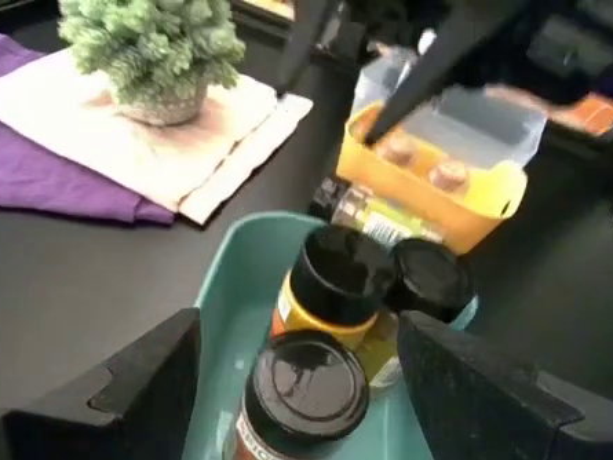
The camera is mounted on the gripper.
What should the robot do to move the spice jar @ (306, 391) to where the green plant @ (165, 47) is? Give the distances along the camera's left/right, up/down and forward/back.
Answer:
Left: 0.083 metres, then up: 0.206 metres, then forward: 0.172 metres
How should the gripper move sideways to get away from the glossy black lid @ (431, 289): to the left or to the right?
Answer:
Left
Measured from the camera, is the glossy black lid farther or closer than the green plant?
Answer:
Closer
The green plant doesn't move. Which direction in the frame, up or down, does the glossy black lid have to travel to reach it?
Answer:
Up
